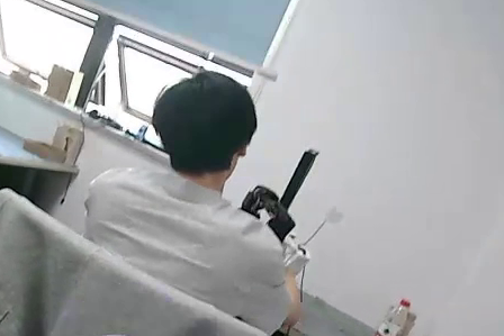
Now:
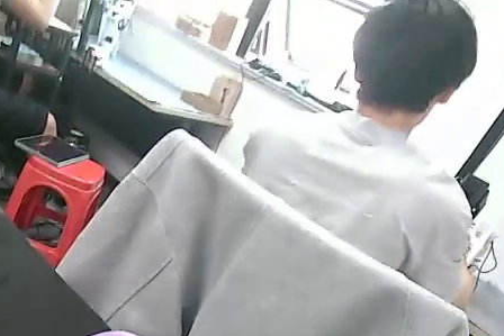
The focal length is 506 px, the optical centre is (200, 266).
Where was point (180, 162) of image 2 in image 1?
[8, 220]
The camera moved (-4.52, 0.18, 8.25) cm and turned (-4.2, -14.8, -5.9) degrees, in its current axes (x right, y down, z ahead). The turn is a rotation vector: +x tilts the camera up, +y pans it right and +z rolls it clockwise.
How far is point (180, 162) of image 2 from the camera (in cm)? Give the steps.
Same point in image 1: (8, 220)
Lens distortion: small
Corrected for the turn = (8, 220) rotated by (4.2, 14.8, 5.9) degrees = (153, 174)
Disparity in x = 153 - 180 = -27 px
Pixels from centre = 153 - 200 = -47 px
Depth = (focal length * move right - pixels from centre * move ahead) / disparity = (506 * (-4.52) - (-47) * 8.25) / (-27) = (-2287.12 - (-387.75)) / (-27) = -1899.37 / (-27) = 70.3 cm
